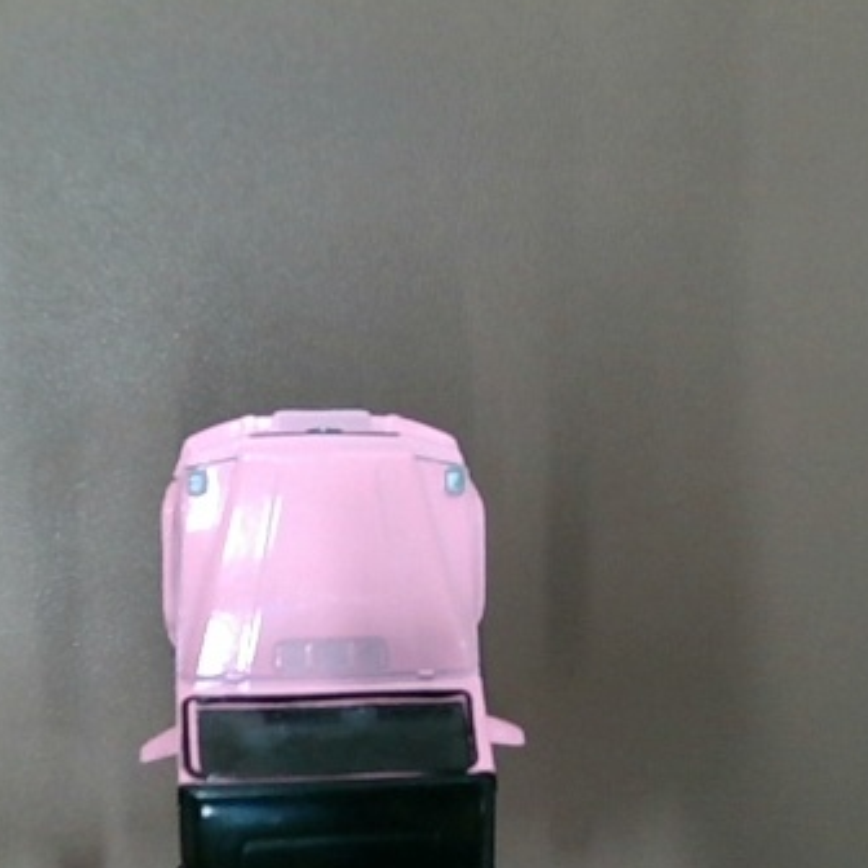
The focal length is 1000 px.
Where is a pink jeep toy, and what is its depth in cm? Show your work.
Position in the image: (331, 711)
Endpoints: (182, 791), (492, 791)
Apparent span = 492 − 182 = 310 px
Real span ≈ 4.0 cm
Depth = focal length × real span / apparent span = 1000 × 4.0 / 310 = 12.9 cm
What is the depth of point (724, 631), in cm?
17.9
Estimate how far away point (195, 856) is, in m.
0.128
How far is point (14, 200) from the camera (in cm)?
16.0
